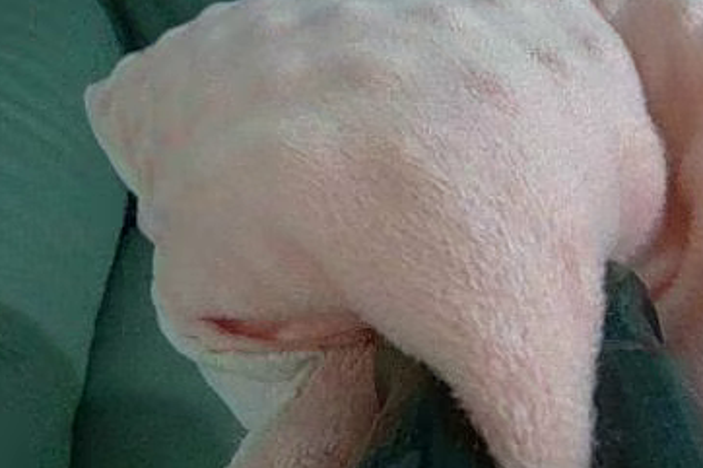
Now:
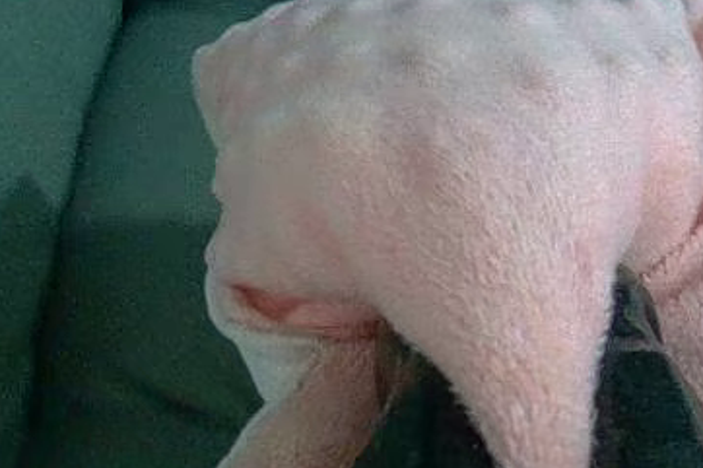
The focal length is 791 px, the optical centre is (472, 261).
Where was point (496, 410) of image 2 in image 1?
moved
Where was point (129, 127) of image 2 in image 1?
[138, 310]
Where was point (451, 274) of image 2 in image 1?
moved
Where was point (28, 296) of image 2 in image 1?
[65, 452]
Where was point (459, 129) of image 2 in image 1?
moved
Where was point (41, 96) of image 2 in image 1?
[80, 292]
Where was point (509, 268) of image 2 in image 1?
moved
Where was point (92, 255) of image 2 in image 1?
[110, 418]
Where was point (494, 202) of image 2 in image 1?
moved
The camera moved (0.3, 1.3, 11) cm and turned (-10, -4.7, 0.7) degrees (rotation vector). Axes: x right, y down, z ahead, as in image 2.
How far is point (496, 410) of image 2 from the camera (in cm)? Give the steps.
Match in image 1: it moved, so can't triangulate
Estimated depth ≈ 6.4 cm
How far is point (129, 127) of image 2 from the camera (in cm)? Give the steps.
Match in image 1: (138, 310)
Lens distortion: small
Without the rotation = (138, 310) rotated by (10, 4.7, -0.7) degrees = (211, 176)
Shift in x = 211 − 129 = 82 px
Pixels from centre = 211 − 472 = -261 px
Depth = (focal length × move right − pixels from centre × move ahead) ÷ shift = (791 × 0.3 − (-261) × 11) ÷ 82 = (237.3 − (-2871)) ÷ 82 = 3108.3 ÷ 82 = 37.9 cm
